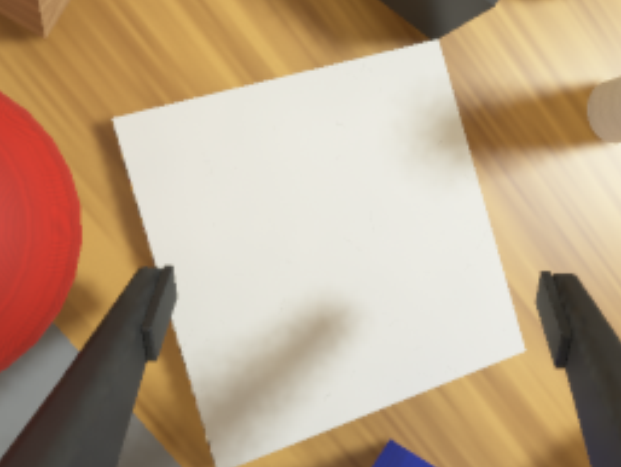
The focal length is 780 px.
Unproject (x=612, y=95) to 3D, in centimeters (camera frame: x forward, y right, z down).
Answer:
(22.9, 9.1, -4.1)

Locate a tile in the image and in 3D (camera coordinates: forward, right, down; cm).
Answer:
(320, 245), at (21.0, 0.3, 0.3)

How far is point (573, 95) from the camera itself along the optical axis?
23.9 cm

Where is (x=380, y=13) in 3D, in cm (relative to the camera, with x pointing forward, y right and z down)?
(22.2, 2.0, -6.3)

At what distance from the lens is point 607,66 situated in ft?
0.797

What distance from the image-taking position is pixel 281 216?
0.680 ft

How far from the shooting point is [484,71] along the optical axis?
23.1 cm

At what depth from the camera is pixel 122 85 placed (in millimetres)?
202

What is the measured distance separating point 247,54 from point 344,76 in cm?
2.7

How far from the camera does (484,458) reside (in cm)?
22.9

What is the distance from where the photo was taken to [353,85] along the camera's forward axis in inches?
8.40

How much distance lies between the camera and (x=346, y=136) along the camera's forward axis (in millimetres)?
213
